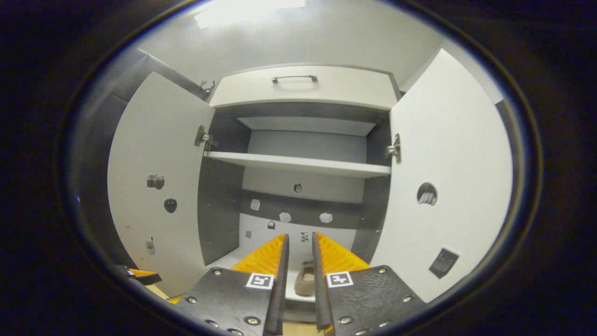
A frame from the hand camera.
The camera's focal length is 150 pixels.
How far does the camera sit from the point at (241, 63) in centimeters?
104.0cm
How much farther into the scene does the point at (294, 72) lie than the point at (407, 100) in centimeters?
13.5cm
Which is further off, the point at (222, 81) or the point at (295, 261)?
The point at (295, 261)
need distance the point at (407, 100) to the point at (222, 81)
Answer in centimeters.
53.3cm
